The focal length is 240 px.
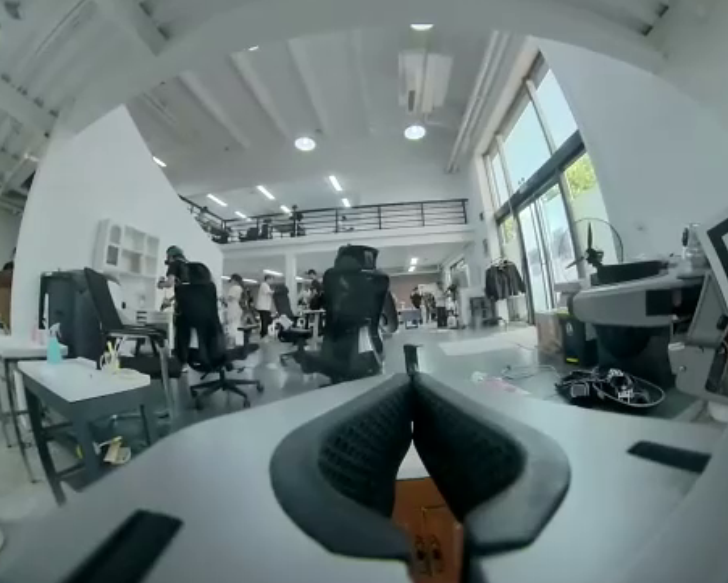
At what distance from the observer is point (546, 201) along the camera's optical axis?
3.598m

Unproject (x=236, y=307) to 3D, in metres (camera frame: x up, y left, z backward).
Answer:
(-0.399, 2.830, -5.331)

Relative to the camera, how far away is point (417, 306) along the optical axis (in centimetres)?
805.3

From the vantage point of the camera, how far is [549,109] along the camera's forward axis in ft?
9.163

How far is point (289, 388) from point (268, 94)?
22.836ft

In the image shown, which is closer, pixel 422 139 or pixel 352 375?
pixel 352 375

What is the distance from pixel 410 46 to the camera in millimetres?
3575

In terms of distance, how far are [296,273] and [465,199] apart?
234.77 inches

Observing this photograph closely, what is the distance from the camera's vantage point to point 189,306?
1938mm

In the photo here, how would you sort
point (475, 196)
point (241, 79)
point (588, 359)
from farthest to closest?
point (475, 196)
point (241, 79)
point (588, 359)

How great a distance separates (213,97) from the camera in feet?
16.569

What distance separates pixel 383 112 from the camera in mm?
5735

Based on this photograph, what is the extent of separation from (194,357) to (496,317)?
639.6 centimetres

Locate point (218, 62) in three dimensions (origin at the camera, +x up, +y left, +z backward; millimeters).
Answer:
(5142, 3743, -4007)

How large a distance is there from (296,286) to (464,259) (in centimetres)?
539.0

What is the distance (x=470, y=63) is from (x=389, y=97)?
7.391ft

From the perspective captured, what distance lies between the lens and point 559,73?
191.6 cm

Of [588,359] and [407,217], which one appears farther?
[407,217]

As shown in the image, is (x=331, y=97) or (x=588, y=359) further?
(x=331, y=97)

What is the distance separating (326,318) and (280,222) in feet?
24.695

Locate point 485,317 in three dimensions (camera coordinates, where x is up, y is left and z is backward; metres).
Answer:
(-0.803, -3.365, -6.355)

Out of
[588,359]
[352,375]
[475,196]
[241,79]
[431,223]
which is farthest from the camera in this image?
[431,223]

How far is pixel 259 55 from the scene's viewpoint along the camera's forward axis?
4024 millimetres
